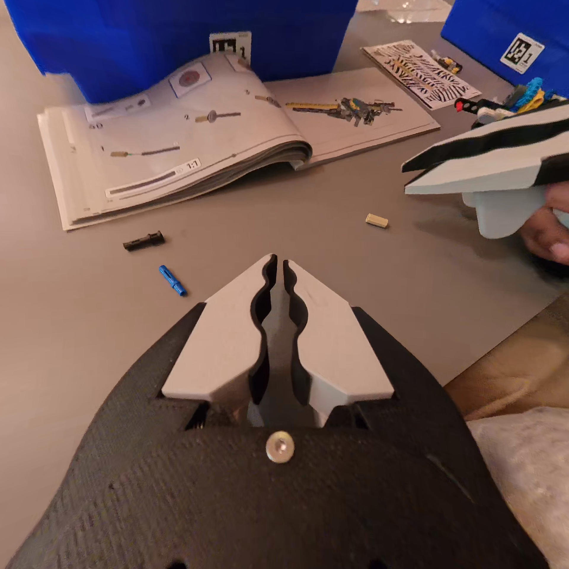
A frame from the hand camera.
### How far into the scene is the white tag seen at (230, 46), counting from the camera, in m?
0.220

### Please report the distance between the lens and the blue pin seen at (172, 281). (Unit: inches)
5.9

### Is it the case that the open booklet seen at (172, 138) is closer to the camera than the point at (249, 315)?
No.

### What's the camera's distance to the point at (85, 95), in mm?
202

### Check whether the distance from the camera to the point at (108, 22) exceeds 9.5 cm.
Yes.

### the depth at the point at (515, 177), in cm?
13.2

